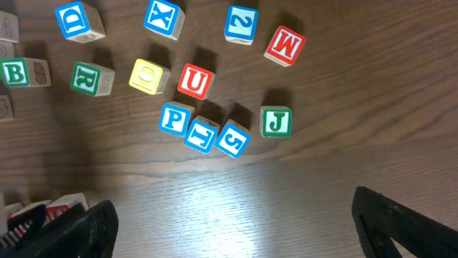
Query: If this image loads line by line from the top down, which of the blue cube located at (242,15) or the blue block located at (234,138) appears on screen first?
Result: the blue cube
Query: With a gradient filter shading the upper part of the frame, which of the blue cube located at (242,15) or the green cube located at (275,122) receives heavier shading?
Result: the blue cube
